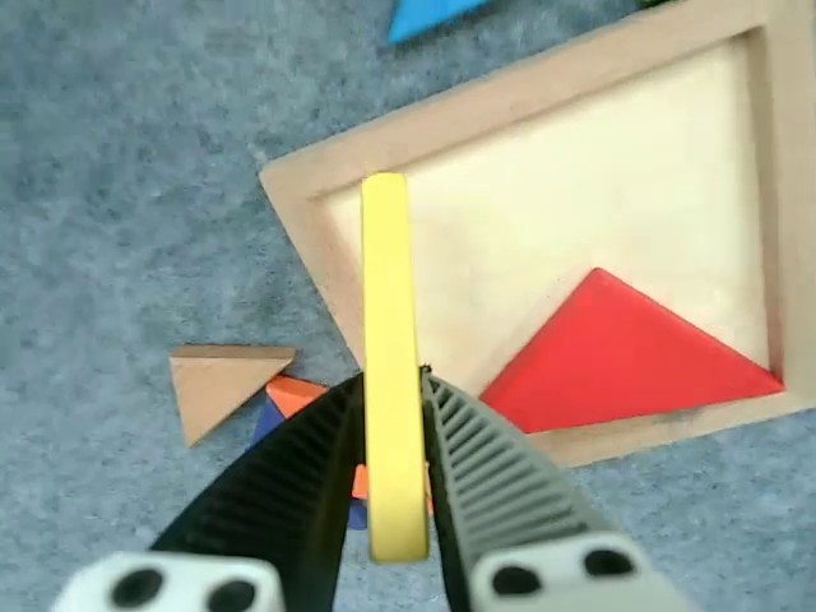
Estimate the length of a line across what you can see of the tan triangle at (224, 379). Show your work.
True size ≈ 2.2 cm
Edge pixels: (195, 345), (244, 402)
Size in the image = √((244 - 195)² + (402 - 345)²) = 75 px
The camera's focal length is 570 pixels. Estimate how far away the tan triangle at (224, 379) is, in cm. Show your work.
Distance from the camera = focal length · true size / size in the image = 570 · 2.2 / 75 = 16.7 cm
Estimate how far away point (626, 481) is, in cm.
19.9
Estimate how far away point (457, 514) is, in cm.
8.6
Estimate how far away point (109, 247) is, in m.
0.153
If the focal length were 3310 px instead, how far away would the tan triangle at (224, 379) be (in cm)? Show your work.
Distance from the camera = focal length · true size / size in the image = 3310 · 2.2 / 75 = 97.1 cm
